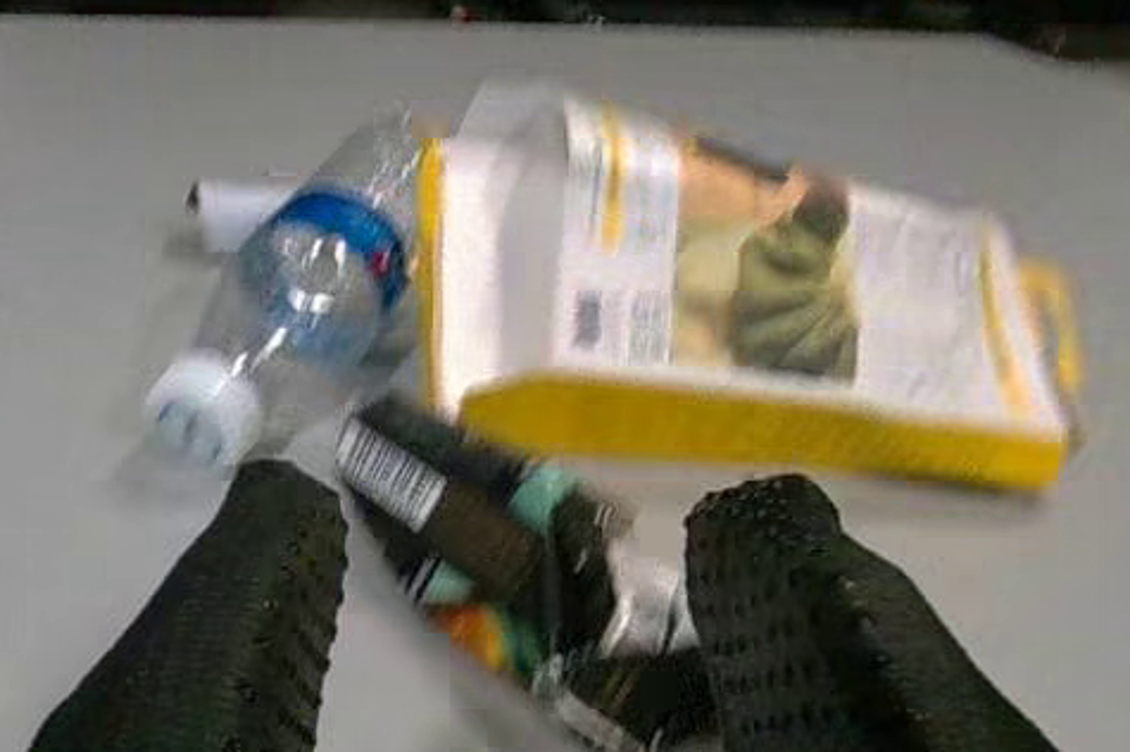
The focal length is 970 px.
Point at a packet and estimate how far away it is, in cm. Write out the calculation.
Location: (648, 293)
Edge pixels: (738, 460), (759, 161)
Size in pixels = sqrt((759 - 738)^2 + (460 - 161)^2) = 300 px
True size ≈ 8.5 cm
Distance from the camera = focal length * true size / size in pixels = 970 * 8.5 / 300 = 27.5 cm
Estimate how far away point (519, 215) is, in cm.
27.8
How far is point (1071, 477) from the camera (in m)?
0.29
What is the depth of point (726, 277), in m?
0.26
